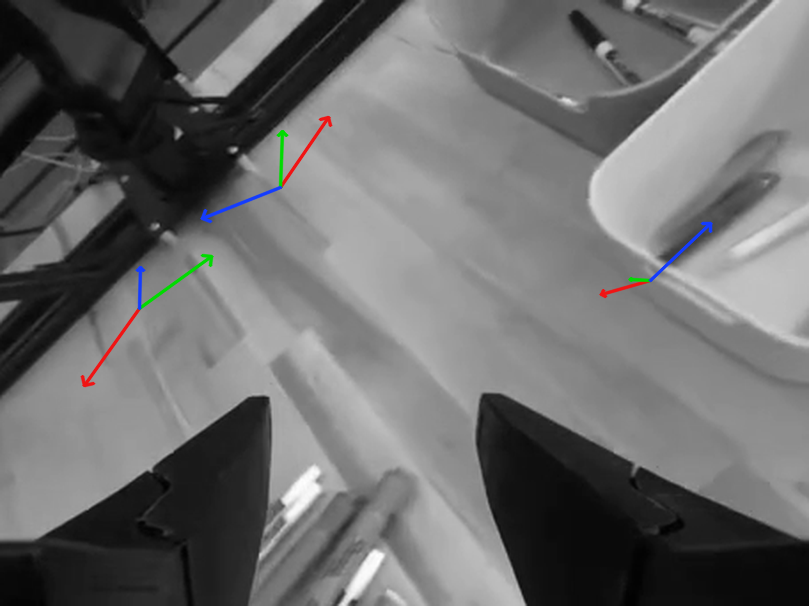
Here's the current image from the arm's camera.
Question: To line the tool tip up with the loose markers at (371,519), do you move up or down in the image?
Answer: down

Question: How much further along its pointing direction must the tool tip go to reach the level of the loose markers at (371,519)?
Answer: 18.1 centimeters

